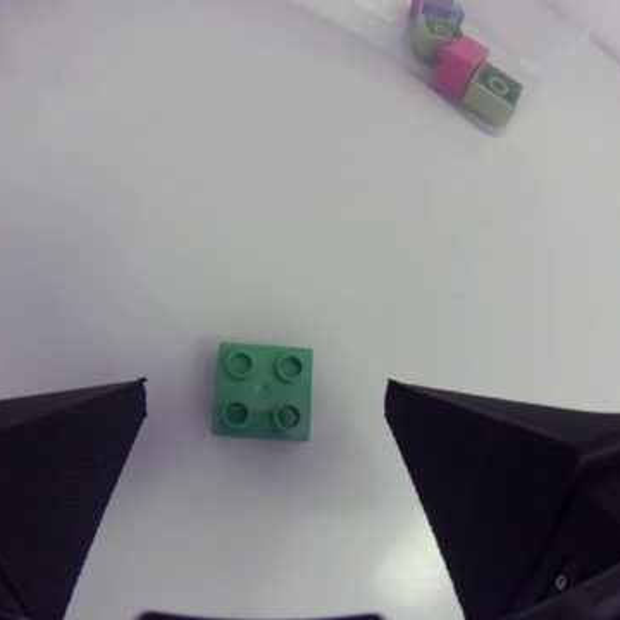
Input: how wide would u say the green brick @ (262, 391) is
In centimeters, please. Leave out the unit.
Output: 3.1
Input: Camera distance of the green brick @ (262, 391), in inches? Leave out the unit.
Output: 4.9
